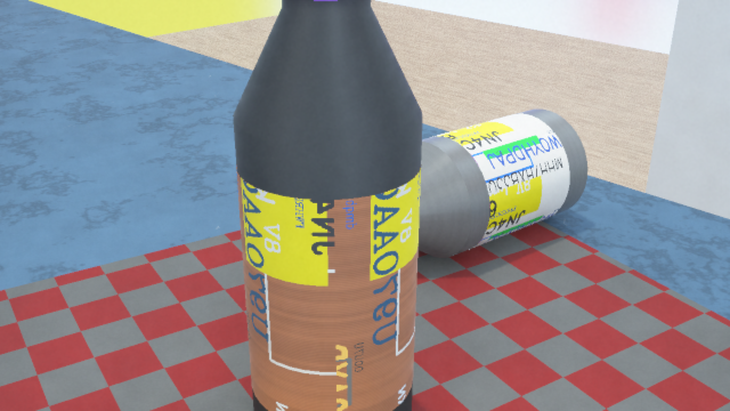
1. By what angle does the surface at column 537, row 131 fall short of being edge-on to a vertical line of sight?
Approx. 63 deg.
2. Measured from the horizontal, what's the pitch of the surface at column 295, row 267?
Approx. 90 deg.
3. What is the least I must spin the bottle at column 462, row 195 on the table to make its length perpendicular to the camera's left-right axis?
Approx. 52 deg.
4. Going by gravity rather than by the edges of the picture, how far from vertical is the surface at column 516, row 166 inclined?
Approx. 36 deg.
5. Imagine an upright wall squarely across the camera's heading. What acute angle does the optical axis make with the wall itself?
Approx. 65 deg.
